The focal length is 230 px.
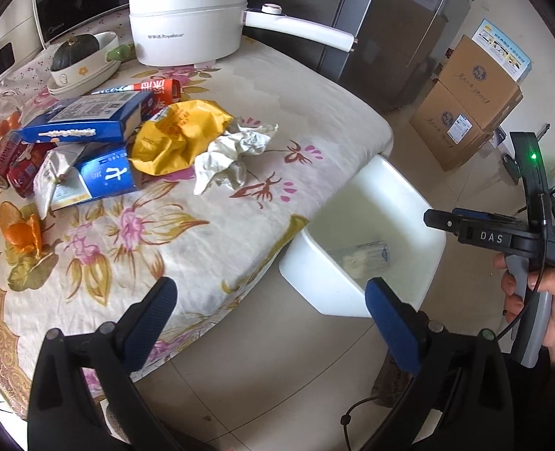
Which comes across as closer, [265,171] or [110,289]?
[110,289]

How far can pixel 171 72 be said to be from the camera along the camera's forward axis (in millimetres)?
292

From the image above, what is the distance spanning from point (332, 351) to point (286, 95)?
1.755 ft

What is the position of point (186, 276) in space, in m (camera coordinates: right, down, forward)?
(-0.076, 0.043, 0.176)

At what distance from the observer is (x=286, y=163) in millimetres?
243

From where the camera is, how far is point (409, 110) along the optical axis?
98.6cm

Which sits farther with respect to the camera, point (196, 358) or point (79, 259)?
point (196, 358)

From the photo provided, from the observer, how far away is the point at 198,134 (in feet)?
0.61

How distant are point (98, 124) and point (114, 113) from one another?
20 mm

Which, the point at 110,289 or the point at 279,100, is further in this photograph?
the point at 279,100

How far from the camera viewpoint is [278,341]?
45.0 centimetres

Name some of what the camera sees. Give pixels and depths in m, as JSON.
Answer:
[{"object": "table", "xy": [280, 96], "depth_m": 0.300}, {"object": "yellow bag", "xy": [181, 135], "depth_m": 0.183}]

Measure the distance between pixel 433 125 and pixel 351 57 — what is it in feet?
2.31

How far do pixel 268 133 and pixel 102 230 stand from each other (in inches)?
7.48

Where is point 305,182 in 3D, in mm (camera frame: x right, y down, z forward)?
(30, -46, 237)

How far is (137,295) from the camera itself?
0.16 metres

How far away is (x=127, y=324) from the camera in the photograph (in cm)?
6.5

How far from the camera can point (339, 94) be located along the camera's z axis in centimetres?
33.6
